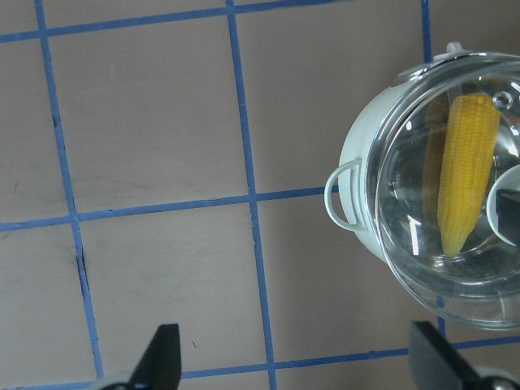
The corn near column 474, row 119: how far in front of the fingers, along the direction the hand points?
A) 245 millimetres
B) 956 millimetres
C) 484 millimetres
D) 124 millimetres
A
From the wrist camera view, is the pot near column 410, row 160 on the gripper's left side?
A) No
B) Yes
A
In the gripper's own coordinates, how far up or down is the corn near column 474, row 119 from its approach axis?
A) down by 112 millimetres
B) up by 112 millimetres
B
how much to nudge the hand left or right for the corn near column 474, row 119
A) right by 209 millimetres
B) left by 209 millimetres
A
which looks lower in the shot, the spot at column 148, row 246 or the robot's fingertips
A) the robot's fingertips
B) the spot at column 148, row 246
A
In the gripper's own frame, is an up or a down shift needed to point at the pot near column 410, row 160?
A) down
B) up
B
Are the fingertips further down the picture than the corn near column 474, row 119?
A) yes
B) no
A
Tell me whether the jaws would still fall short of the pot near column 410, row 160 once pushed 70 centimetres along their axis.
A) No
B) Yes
A
